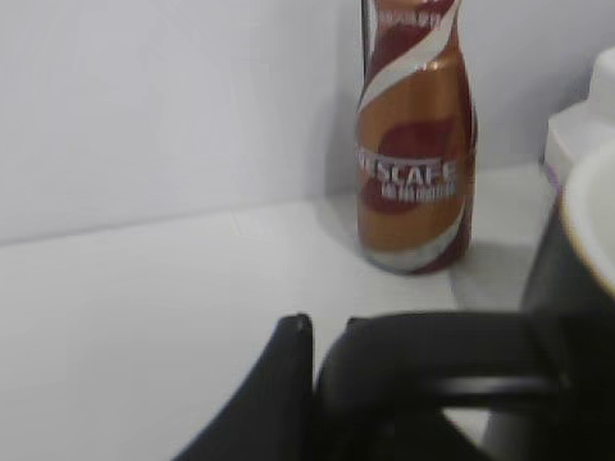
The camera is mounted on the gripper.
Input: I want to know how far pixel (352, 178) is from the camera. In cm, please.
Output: Roughly 37.7 cm from the viewpoint.
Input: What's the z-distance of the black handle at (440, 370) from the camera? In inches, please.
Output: It's about 3.0 in away.
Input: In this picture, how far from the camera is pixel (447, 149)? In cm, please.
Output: Somewhere near 27.2 cm.
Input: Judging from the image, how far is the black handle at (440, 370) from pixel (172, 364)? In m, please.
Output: Roughly 0.213 m.
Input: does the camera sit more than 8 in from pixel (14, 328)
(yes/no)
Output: Yes.
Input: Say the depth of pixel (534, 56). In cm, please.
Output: It's about 36.2 cm away.
